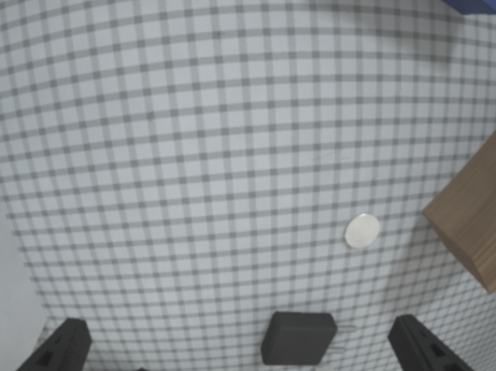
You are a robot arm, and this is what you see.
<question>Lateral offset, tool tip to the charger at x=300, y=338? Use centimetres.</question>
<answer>Right: 3.8cm.</answer>
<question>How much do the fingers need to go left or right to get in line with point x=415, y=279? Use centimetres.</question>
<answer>Right: 11.2cm.</answer>
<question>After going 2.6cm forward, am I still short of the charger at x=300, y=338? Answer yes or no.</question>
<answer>Yes.</answer>
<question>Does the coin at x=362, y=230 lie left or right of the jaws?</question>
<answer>Right.</answer>
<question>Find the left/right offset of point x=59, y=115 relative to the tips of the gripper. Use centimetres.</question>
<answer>Left: 7.4cm.</answer>
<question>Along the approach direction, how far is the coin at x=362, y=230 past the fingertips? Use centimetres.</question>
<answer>7.3cm.</answer>
